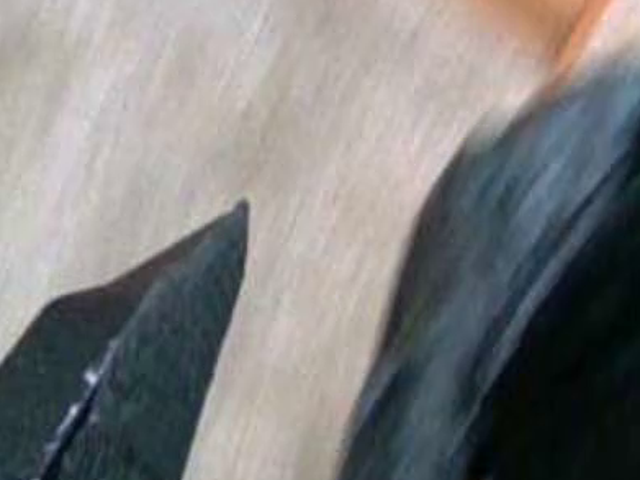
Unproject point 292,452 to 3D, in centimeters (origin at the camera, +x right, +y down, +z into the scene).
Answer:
(-1.3, 8.8, 45.4)

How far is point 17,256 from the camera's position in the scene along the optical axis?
1.552ft

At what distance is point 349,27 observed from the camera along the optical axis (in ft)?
1.928

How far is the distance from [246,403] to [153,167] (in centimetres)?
13.1

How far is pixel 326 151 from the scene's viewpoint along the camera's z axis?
0.555 m

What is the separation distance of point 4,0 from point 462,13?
11.82 inches

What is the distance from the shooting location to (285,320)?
49.2 cm

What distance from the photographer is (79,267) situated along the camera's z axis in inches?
18.82

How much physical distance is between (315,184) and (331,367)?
10.2 cm

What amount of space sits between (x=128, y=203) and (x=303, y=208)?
0.104 m

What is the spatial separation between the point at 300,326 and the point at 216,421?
67mm

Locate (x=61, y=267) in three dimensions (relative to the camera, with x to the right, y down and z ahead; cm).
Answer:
(-13.6, 1.2, 47.6)

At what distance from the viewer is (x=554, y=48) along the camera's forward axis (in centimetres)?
57.1

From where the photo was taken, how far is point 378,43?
0.584 m

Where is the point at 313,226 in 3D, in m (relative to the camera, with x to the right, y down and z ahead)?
(-0.002, -0.006, 0.528)

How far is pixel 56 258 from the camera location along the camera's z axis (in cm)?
47.7

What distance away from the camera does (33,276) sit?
47.0cm
